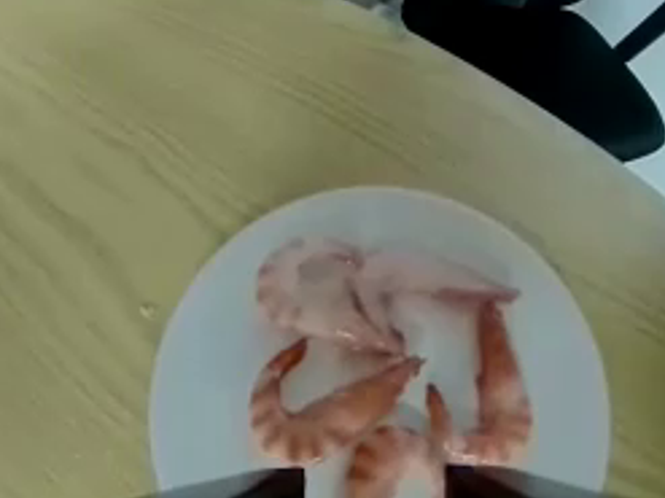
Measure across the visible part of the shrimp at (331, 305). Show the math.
Actual size ≈ 3.4 cm
Edge pixels: (323, 338), (347, 247)
Size in pixels = √((347 - 323)² + (338 - 247)²) = 94 px
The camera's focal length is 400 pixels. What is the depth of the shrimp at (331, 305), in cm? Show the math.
Distance = focal length · actual size / size in pixels = 400 · 3.4 / 94 = 14.5 cm
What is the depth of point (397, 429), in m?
0.126
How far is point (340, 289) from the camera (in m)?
0.140
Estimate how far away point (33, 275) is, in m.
0.130
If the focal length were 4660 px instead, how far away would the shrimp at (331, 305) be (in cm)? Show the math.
Distance = focal length · actual size / size in pixels = 4660 · 3.4 / 94 = 168.6 cm
